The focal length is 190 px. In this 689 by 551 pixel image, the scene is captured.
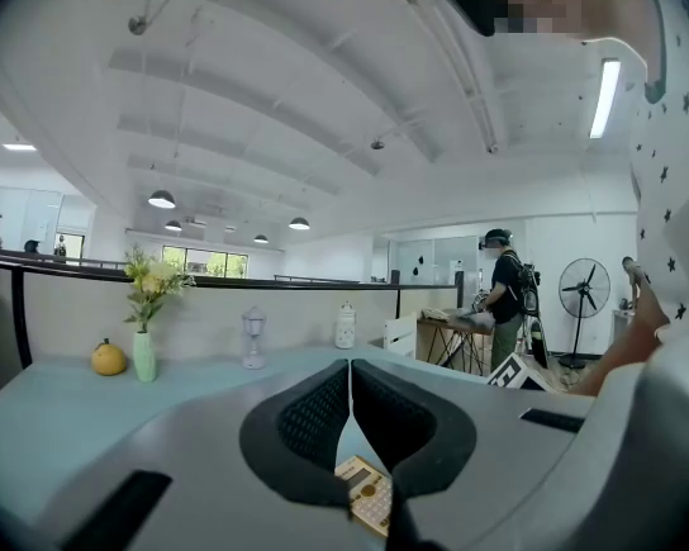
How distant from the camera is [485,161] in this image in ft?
8.793

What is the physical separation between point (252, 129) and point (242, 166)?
1.204 metres

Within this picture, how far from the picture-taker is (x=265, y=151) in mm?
3486

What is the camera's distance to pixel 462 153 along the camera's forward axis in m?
2.953

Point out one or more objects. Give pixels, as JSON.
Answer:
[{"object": "yellow round fruit", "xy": [109, 357]}]

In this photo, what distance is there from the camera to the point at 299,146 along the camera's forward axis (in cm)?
337.1

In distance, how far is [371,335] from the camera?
1.121m

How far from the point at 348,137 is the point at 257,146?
191.5cm

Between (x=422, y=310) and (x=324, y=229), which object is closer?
(x=422, y=310)

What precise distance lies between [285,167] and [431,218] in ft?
11.600

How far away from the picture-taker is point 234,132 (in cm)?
279.5

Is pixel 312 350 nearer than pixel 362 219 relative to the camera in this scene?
Yes

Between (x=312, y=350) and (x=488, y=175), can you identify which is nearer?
(x=312, y=350)

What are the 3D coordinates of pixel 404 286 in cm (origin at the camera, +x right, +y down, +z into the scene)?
(45.8, 8.9, 141.6)

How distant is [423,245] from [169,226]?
286.42 inches

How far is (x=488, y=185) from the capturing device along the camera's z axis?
269.5cm

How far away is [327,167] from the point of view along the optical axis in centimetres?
417.5

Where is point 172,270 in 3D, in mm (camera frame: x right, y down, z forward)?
(-444, -8, 397)
